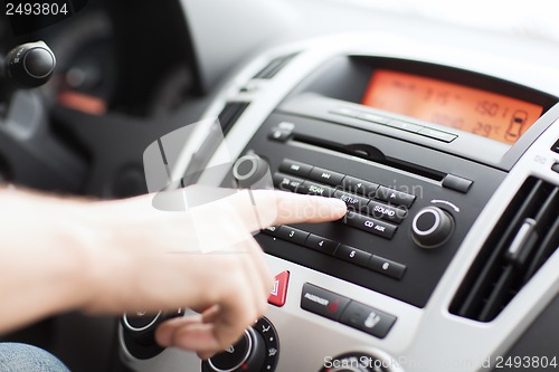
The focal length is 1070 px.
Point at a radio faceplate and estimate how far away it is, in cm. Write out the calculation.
Pixel: (370, 202)
Edges: (245, 151), (462, 238)
Size in pixels = √((462 - 245)² + (238 - 151)²) = 234 px
Actual size ≈ 16.1 cm
Depth = focal length × actual size / size in pixels = 1070 × 16.1 / 234 = 73.6 cm
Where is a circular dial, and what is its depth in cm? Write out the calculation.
Pixel: (432, 227)
Edges: (414, 240), (449, 215)
Size in pixels = √((449 - 414)² + (240 - 215)²) = 43 px
Actual size ≈ 2.9 cm
Depth = focal length × actual size / size in pixels = 1070 × 2.9 / 43 = 72.2 cm
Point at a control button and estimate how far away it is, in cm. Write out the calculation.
Pixel: (368, 320)
Edges: (343, 312), (391, 326)
Size in pixels = √((391 - 343)² + (326 - 312)²) = 50 px
Actual size ≈ 3.3 cm
Depth = focal length × actual size / size in pixels = 1070 × 3.3 / 50 = 70.6 cm
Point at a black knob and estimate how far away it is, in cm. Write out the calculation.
Pixel: (360, 363)
Edges: (324, 363), (398, 365)
Size in pixels = √((398 - 324)² + (365 - 363)²) = 74 px
Actual size ≈ 4.7 cm
Depth = focal length × actual size / size in pixels = 1070 × 4.7 / 74 = 68.0 cm
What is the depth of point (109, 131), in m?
0.99
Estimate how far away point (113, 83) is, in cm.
106.8
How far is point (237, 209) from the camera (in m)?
0.61
